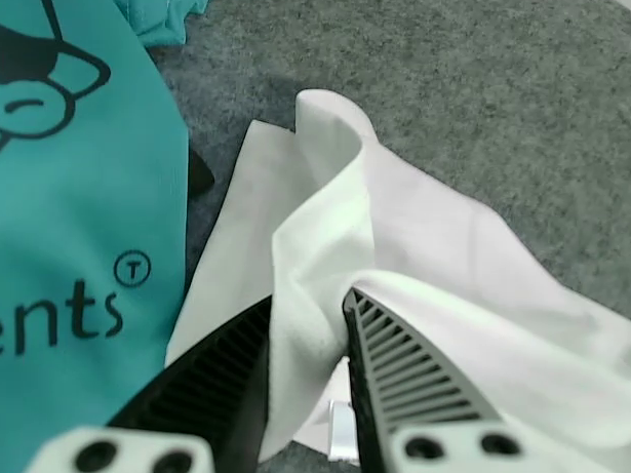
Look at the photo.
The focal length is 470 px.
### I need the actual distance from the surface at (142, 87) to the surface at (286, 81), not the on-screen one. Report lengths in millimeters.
64 millimeters

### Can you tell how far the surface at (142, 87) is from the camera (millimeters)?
156 millimeters

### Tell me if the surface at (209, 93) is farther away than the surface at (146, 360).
yes

